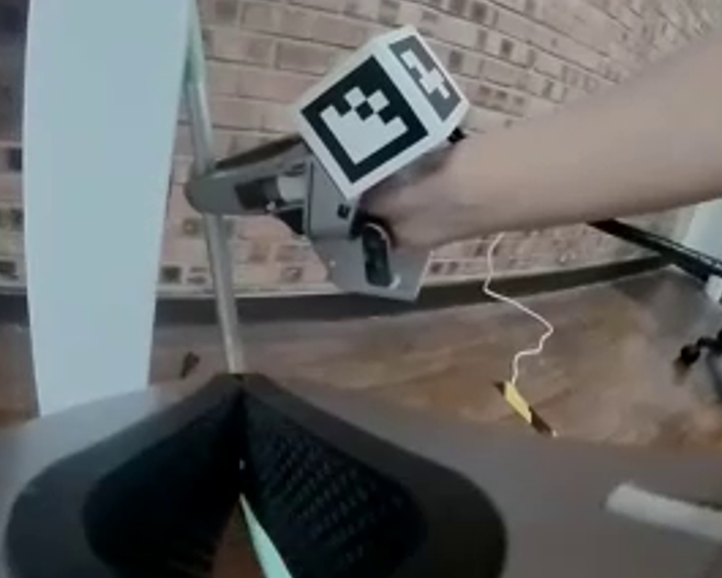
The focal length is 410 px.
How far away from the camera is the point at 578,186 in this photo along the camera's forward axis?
214mm

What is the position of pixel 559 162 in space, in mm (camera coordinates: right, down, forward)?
(107, -61, 212)

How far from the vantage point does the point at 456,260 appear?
124.1cm

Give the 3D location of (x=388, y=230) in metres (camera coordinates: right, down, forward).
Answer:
(0.018, -0.037, 0.267)

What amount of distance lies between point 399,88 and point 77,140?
15.4cm

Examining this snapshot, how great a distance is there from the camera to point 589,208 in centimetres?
22.1

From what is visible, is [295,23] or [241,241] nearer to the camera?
[295,23]

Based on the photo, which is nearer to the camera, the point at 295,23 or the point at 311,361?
the point at 295,23

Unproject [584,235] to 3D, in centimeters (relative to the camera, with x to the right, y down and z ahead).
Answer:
(87.2, -16.9, 160.5)

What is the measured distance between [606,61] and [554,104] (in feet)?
0.946

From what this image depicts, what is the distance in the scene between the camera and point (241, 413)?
0.108 metres

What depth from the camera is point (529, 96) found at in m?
1.045

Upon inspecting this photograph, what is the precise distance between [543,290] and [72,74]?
1.712 m

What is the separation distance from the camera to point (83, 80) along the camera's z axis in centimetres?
9.6

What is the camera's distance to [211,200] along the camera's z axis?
0.282 metres

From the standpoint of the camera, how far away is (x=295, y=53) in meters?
0.666

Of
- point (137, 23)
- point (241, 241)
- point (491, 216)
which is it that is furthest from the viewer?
point (241, 241)

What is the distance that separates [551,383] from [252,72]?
42.96 inches

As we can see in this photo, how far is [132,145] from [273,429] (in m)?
0.100

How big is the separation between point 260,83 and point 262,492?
0.717 meters

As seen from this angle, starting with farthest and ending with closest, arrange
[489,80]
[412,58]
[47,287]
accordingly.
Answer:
[489,80]
[412,58]
[47,287]

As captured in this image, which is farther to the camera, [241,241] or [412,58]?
[241,241]

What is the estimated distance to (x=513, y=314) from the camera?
4.690 ft
